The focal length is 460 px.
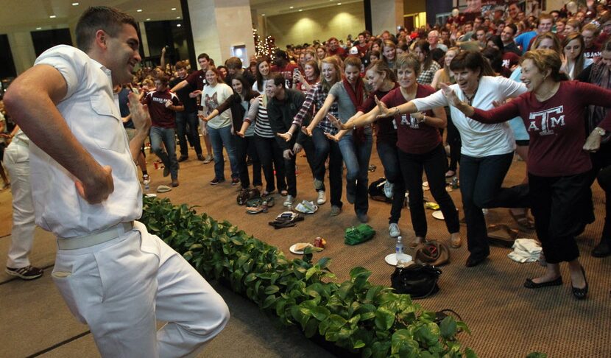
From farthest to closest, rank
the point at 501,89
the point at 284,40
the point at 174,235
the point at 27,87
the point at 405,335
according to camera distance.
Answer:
the point at 284,40, the point at 174,235, the point at 501,89, the point at 405,335, the point at 27,87

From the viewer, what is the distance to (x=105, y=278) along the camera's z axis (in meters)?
1.69

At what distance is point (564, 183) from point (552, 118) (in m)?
0.44

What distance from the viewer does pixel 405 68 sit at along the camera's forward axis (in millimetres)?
3885

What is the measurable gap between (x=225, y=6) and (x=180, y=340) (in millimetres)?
12282

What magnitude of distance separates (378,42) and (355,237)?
8487 mm

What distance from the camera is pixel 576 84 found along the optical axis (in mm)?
2959

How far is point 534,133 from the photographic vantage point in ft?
10.3

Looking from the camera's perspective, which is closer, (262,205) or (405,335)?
(405,335)

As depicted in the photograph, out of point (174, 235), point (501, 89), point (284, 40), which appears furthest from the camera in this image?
point (284, 40)

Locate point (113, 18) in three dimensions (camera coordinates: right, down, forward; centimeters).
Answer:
(-77, -64, 183)

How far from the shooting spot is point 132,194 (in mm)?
1787

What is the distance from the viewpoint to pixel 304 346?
303 cm

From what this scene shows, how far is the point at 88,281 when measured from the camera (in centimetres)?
170

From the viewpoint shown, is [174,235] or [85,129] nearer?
[85,129]

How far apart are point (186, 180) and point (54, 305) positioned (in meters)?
4.08

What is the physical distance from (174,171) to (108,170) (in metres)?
6.23

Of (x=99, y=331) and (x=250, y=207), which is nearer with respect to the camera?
(x=99, y=331)

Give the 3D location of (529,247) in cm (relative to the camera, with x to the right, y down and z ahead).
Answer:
(190, 58, 387)

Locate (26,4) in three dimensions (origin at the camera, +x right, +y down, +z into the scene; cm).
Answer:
(-757, -473, 1241)

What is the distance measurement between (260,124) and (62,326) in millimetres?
3285

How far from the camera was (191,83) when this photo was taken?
886 centimetres

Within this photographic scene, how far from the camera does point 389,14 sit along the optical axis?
683 inches
